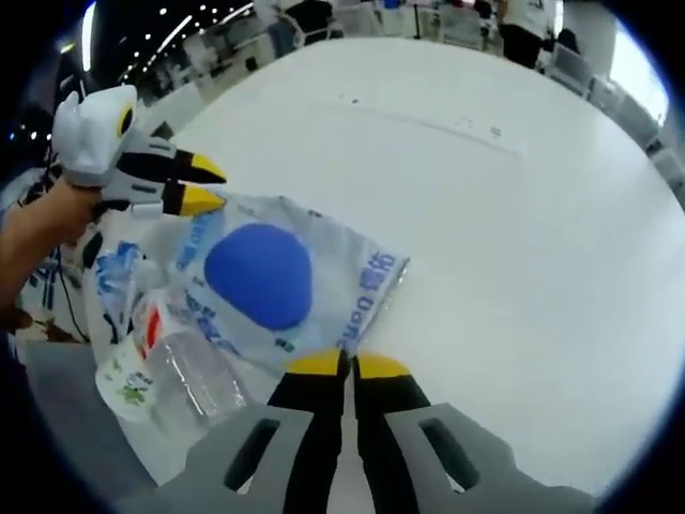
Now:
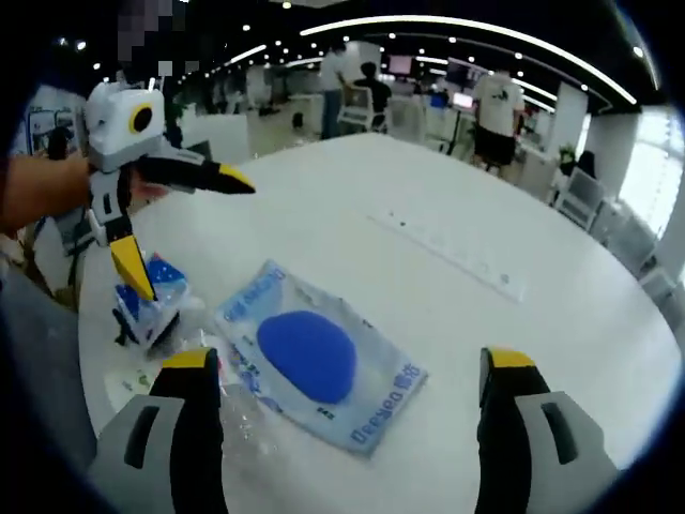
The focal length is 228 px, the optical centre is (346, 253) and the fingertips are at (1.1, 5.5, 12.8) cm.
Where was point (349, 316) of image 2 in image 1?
[293, 212]
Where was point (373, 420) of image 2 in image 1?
[339, 344]
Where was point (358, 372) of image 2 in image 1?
[315, 281]
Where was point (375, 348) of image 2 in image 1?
[331, 243]
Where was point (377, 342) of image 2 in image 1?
[332, 233]
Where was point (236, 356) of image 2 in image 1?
[188, 303]
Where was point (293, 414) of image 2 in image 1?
[251, 355]
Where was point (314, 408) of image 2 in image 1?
[272, 341]
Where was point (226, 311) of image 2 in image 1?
[177, 259]
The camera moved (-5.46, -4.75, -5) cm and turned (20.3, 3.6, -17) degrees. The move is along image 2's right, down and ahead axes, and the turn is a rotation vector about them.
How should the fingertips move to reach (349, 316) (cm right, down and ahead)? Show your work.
Match in image 1: (293, 212)
Lens distortion: small
Without the rotation = (293, 212) rotated by (-20.3, -3.6, 17) degrees = (281, 276)
Shift in x = 281 - 349 = -68 px
Pixels from centre = 281 - 346 = -65 px
Depth = (focal length * move right - pixels from centre * move ahead) / shift = (228 * (-5.46) - (-65) * (-5)) / (-68) = (-1244.88 - 325) / (-68) = -1569.88 / (-68) = 23.1 cm
Right of the camera ≈ 0.3 cm
Down from the camera ≈ 6.7 cm
From the fingertips = (right, down, depth) - fingertips = (0.3, 6.7, 23.1) - (1.1, 5.5, 12.8) = (-0.8, 1.2, 10.3) cm
Between the fingers? no
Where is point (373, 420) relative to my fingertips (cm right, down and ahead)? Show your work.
Match in image 1: (339, 344)
Lens distortion: too large to triangulate
Depth by eye ≈ 15.1 cm
Right of the camera ≈ 2.2 cm
Down from the camera ≈ 13.9 cm
From the fingertips = (right, down, depth) - fingertips = (2.2, 13.9, 15.1) - (1.1, 5.5, 12.8) = (1.1, 8.4, 2.3) cm
Between the fingers? no
